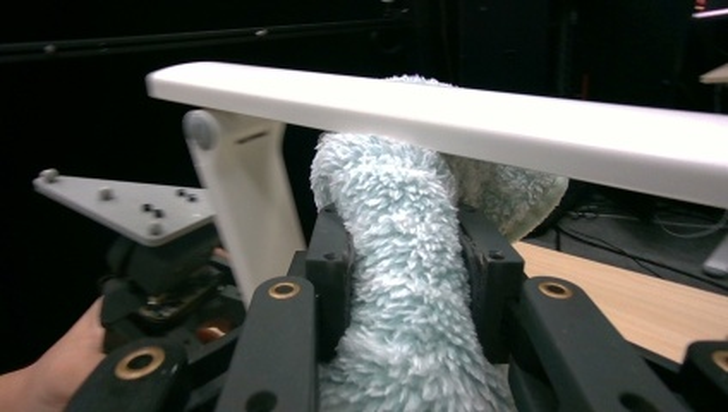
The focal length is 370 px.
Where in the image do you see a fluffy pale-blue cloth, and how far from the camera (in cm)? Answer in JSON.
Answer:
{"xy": [404, 258], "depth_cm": 8.0}

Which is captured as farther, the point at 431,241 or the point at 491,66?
the point at 491,66

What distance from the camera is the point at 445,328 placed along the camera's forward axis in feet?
0.242

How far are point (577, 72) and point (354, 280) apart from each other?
7.556 ft

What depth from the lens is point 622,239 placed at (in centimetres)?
173.5

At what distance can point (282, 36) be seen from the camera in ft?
4.049

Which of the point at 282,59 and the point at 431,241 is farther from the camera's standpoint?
the point at 282,59

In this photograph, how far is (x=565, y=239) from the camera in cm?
182.6

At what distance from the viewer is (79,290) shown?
1.012 m

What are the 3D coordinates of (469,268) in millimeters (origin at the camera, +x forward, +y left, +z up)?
(83, -24, -14)

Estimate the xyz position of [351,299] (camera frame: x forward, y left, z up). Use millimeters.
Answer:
(80, 2, -20)

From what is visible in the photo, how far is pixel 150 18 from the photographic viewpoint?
100.6cm

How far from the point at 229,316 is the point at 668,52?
1830mm

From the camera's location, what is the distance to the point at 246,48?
1176mm

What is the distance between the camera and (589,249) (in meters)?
1.712

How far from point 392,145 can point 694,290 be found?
0.536m

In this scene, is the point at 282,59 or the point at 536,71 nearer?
the point at 282,59

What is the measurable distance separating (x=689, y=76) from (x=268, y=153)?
185.8 cm
